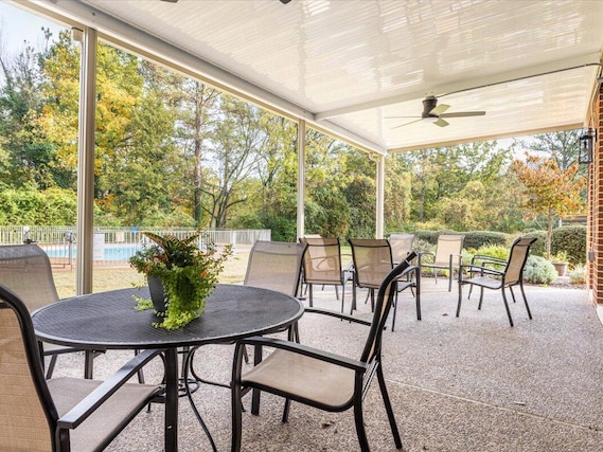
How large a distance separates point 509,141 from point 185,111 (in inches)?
444

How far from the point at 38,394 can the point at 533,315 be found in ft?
17.0

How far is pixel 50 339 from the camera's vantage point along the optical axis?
1370 mm

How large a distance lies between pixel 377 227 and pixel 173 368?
8078 millimetres

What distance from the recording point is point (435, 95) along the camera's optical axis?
5.44 meters

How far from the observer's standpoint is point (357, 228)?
1274 centimetres

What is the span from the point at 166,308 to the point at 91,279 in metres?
2.05

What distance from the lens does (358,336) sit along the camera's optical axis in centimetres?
377

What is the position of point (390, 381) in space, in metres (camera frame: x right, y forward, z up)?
(0.64, 2.65, -1.12)

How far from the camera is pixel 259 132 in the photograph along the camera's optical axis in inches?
333

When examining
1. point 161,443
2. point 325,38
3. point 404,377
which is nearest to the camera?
point 161,443

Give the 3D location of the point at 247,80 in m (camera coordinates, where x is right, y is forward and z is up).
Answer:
(-0.74, 5.07, 2.00)

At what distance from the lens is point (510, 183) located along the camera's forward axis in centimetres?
1171

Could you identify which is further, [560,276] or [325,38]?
[560,276]

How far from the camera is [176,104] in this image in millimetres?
6388

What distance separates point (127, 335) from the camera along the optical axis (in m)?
1.46

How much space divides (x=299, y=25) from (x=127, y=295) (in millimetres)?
3010

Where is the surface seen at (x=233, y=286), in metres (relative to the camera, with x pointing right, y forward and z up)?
(-0.46, 2.53, -0.41)

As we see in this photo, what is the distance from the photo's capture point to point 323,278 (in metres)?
4.81

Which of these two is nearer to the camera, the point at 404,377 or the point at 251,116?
the point at 404,377

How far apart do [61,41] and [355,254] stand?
12.2 ft

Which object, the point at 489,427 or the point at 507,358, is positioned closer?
the point at 489,427

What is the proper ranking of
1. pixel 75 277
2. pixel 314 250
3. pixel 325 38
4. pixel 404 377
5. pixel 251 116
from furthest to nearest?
pixel 251 116
pixel 314 250
pixel 325 38
pixel 75 277
pixel 404 377
